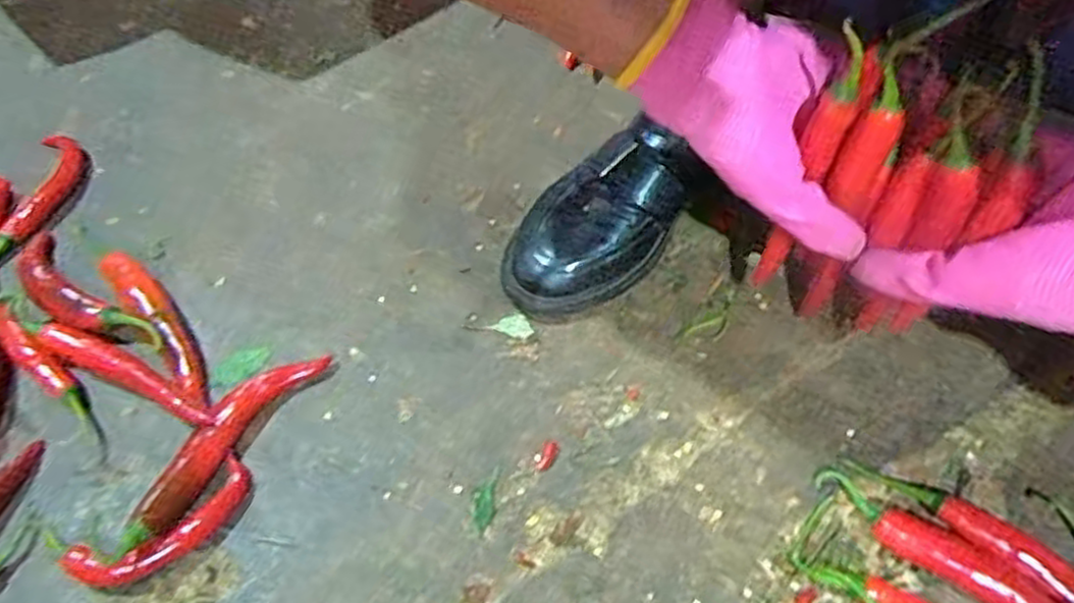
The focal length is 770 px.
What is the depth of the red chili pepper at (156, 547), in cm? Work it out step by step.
Edge pixels: (71, 577), (251, 473)
True size ≈ 11.3 cm
Size in pixels = √((251 - 71)² + (577 - 473)²) = 208 px
Depth = focal length × true size / size in pixels = 770 × 11.3 / 208 = 41.8 cm
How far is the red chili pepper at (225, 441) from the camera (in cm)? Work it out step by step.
Edge pixels: (309, 359), (118, 555)
True size ≈ 15.8 cm
Size in pixels = √((309 - 118)² + (555 - 359)²) = 274 px
Depth = focal length × true size / size in pixels = 770 × 15.8 / 274 = 44.4 cm
